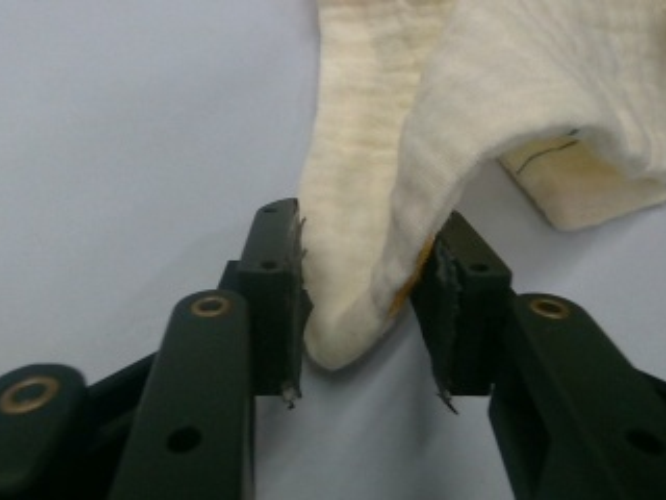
(1) Is pixel (621, 230) or is pixel (542, 317) the farther one from the camera?
a: pixel (621, 230) b: pixel (542, 317)
Solution: a
(2) Is pixel (329, 298) or is pixel (334, 61) the farther one from the camera?
a: pixel (329, 298) b: pixel (334, 61)
Solution: b
(3) Is pixel (331, 405) or is pixel (44, 34) the farther one from the camera?
a: pixel (44, 34) b: pixel (331, 405)
Solution: a
(4) Measure the straight-line distance from pixel (542, 317) to pixel (44, 34).
a: 7.4 centimetres b: 15.6 centimetres
Solution: b
(5) Find the depth of pixel (117, 242).
a: 6.4 centimetres b: 11.2 centimetres c: 3.6 centimetres
Solution: b
(6) What is the direct line distance between pixel (334, 61) and pixel (621, 230)?
a: 19.3 centimetres b: 9.3 centimetres c: 40.2 centimetres
Solution: b
(7) Say how far pixel (331, 405) is from pixel (329, 298).
a: 8.5 centimetres b: 15.2 centimetres c: 2.6 centimetres d: 4.7 centimetres
Solution: c
